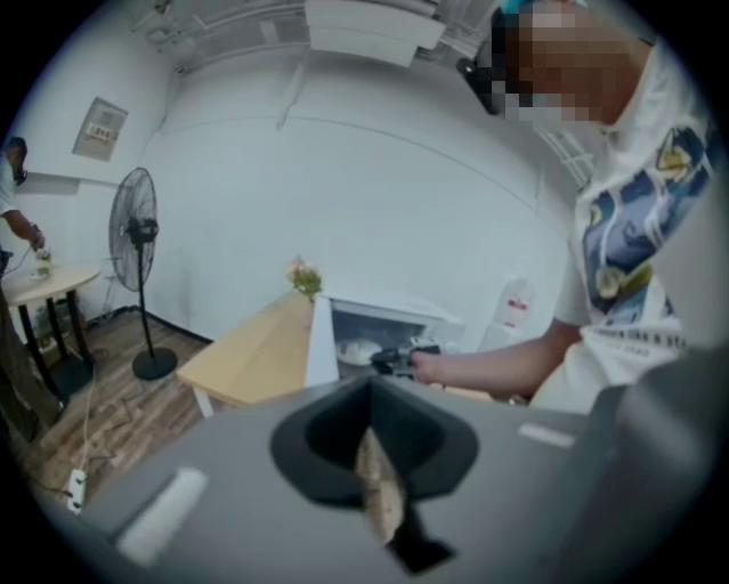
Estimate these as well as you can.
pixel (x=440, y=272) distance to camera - 1.28 m.
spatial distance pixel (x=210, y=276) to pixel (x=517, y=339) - 2.68 m.
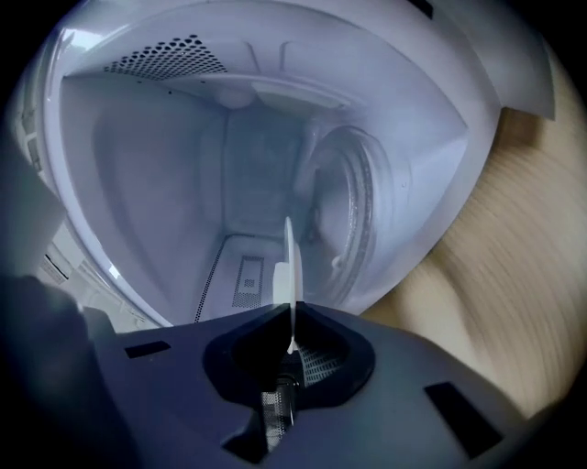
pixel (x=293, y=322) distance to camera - 0.10 m.
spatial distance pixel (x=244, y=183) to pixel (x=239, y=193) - 0.03 m.
